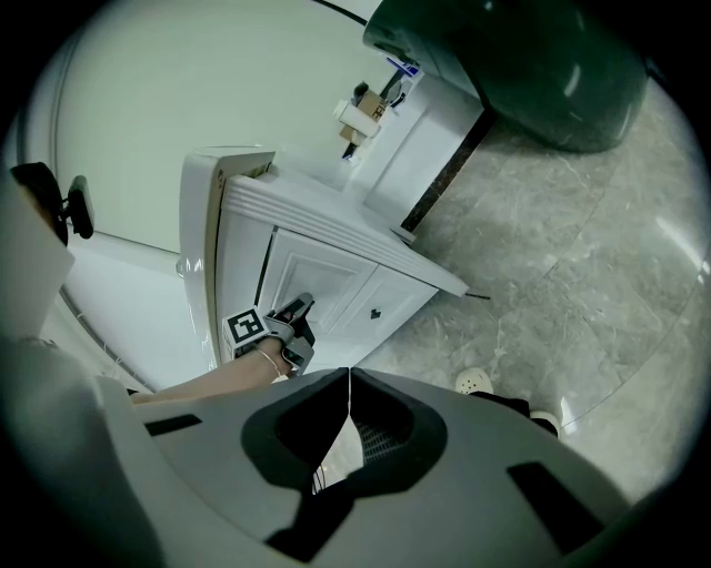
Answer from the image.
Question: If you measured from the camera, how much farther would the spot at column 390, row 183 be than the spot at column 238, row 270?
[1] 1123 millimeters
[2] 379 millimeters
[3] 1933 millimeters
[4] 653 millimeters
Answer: 2

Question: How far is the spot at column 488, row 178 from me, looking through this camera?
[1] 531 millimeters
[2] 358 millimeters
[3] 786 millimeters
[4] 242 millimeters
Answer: 1

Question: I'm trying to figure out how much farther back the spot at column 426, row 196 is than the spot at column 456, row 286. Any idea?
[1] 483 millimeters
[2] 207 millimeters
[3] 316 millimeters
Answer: 2

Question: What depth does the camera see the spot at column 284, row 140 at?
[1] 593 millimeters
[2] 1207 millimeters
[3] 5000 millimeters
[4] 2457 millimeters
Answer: 1

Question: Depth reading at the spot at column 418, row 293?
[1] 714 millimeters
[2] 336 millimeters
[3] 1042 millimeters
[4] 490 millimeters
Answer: 4

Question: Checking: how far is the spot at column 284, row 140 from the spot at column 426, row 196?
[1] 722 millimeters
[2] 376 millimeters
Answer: 1

